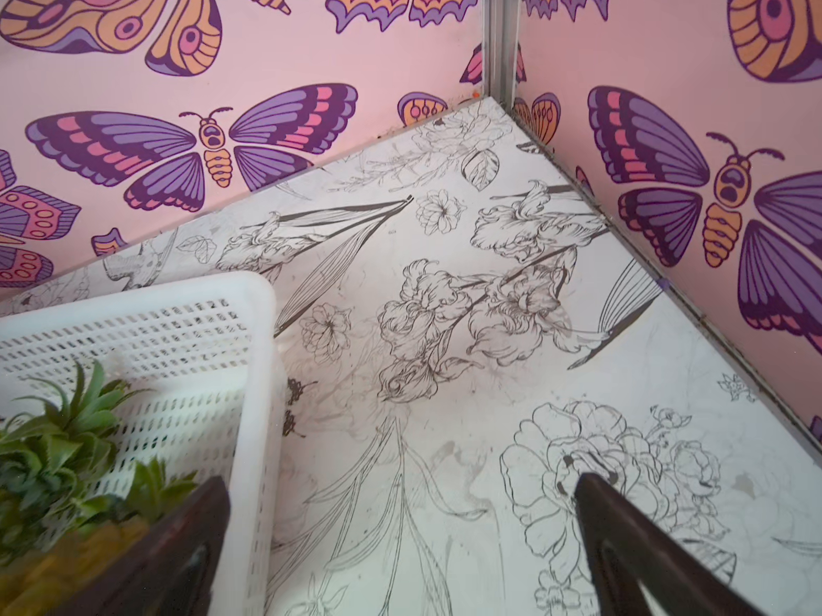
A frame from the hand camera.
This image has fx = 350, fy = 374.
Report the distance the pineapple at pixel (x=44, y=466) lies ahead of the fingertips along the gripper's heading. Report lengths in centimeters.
12.4 centimeters or so.
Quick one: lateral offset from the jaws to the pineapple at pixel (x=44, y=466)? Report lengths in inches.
Best guess: 10.9 inches to the left.
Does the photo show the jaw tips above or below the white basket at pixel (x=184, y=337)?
In the photo, the jaw tips are below the white basket at pixel (x=184, y=337).
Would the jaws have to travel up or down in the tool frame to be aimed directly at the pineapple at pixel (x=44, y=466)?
For pointing at the pineapple at pixel (x=44, y=466), the required vertical shift in gripper coordinates is down.
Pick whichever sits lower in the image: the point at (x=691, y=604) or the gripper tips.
In the image, the point at (x=691, y=604) appears lower than the gripper tips.
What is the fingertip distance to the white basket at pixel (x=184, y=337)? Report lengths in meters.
Around 0.283 meters, I'd say.
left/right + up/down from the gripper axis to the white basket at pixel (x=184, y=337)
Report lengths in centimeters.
It's 19.0 centimeters to the left and 7.9 centimeters down in the gripper's frame.
